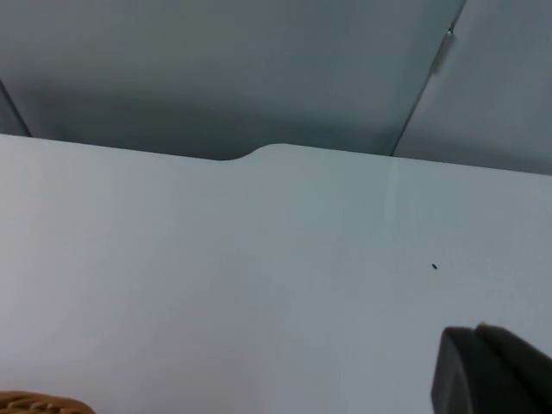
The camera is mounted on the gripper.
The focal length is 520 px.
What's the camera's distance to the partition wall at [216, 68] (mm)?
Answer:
495 millimeters
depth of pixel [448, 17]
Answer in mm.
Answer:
427 millimeters
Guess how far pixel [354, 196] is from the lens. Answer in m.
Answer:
0.509 meters
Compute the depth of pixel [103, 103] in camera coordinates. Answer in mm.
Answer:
553 millimeters
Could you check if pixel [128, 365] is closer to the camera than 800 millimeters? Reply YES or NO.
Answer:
YES
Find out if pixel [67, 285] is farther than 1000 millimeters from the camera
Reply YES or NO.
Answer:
NO
